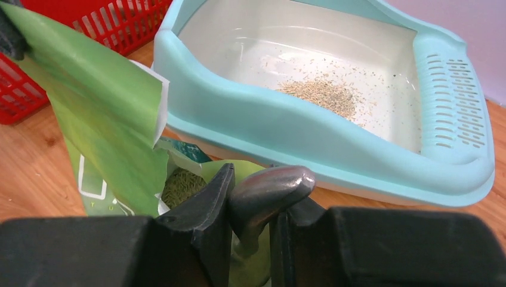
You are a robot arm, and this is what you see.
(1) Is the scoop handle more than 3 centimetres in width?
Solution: No.
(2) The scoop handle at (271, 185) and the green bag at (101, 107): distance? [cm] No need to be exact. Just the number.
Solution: 8
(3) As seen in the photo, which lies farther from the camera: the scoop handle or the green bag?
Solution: green bag
